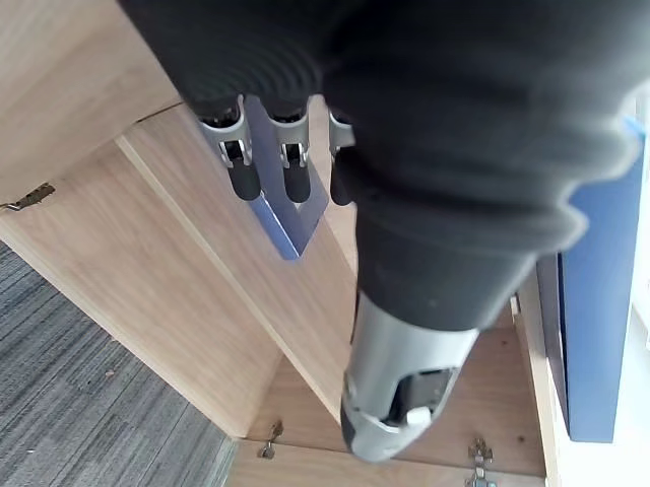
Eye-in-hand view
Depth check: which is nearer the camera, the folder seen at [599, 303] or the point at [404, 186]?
The point at [404, 186]
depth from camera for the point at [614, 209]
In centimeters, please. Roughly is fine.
17 cm
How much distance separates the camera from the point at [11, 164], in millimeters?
292 mm
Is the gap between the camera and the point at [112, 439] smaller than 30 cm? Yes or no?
No
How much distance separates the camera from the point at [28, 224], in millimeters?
579 mm
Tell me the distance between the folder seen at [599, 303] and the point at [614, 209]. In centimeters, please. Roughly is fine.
8 cm
